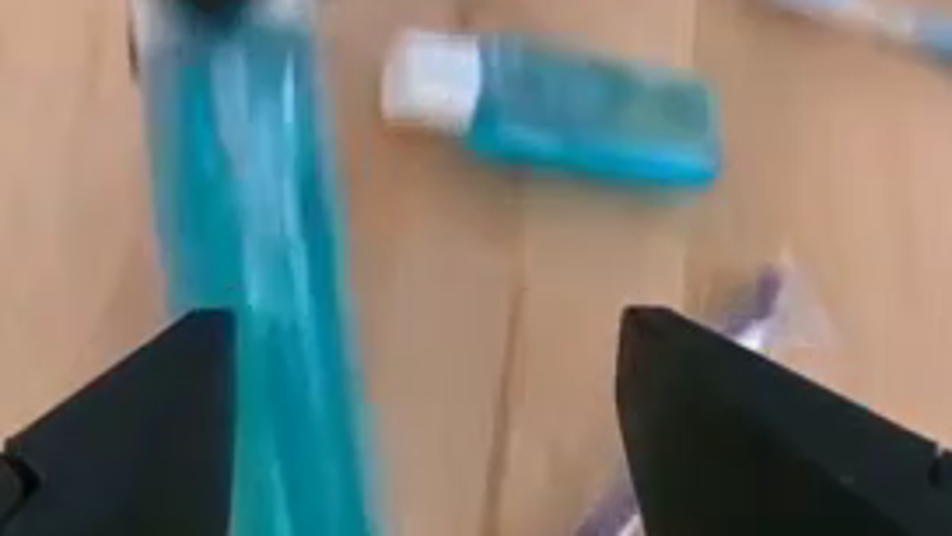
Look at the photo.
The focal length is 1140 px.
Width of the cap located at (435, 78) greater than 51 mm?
No

